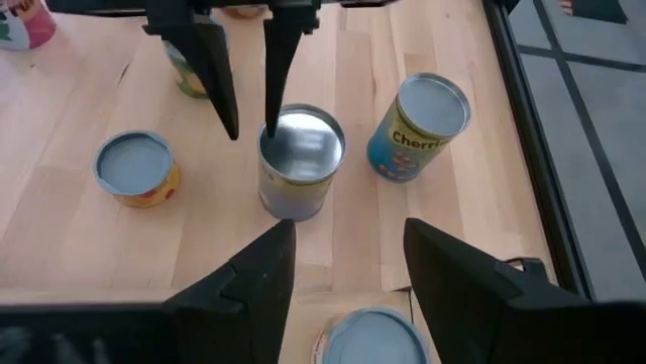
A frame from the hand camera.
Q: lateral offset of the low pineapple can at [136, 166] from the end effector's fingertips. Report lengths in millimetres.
left: 176 millimetres

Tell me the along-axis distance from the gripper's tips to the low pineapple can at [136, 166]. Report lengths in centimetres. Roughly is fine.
18 centimetres

